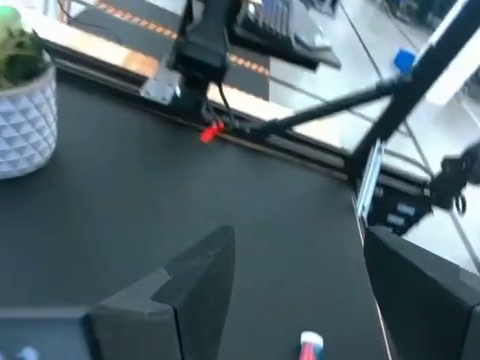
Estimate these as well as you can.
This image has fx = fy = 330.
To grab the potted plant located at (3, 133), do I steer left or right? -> left
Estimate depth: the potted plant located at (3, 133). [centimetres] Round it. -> about 34 cm
